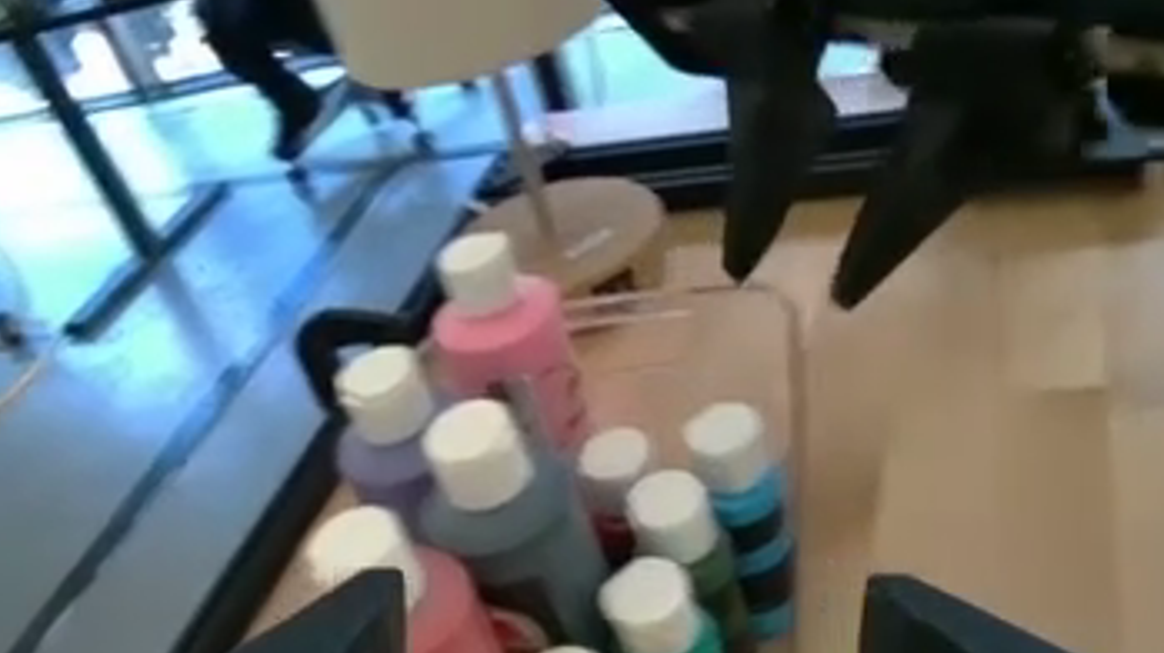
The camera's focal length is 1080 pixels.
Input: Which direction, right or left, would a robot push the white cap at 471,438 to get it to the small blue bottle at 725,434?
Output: Right
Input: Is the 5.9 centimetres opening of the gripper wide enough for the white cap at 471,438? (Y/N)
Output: Y
